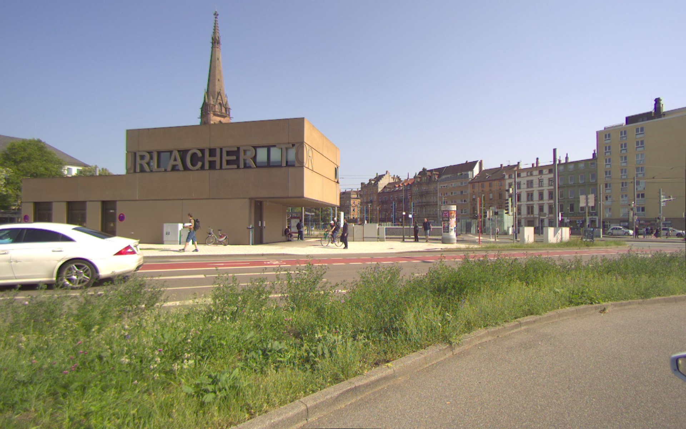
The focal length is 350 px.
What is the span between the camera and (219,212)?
22364 millimetres

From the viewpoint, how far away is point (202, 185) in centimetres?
2273

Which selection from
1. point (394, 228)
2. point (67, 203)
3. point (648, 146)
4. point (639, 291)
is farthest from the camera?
point (648, 146)

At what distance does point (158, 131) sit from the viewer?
23353mm

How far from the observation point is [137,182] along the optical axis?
2383 cm

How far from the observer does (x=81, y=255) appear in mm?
7750

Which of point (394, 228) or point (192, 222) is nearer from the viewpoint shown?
point (192, 222)

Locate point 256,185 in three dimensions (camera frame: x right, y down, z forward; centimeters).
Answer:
(-555, -188, 2186)

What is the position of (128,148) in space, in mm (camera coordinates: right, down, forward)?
(-14791, -4468, 23985)

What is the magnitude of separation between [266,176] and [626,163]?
86.2 metres

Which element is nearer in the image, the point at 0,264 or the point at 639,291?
the point at 639,291

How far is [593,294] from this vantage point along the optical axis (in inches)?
249

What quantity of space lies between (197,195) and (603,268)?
70.6ft

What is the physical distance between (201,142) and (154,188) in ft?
14.7

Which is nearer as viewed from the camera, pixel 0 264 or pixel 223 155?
pixel 0 264

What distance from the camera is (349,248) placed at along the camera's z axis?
19768 mm

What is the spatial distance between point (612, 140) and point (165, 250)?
94.1 metres

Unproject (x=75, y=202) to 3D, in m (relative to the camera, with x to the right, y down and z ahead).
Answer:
(-19.41, -0.99, 25.28)

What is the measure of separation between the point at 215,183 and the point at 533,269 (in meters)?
19.6

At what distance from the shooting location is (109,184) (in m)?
24.1

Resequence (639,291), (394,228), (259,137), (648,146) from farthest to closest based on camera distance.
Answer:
(648,146)
(394,228)
(259,137)
(639,291)

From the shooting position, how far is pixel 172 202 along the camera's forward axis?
75.9 ft

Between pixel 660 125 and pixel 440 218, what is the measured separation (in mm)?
74354
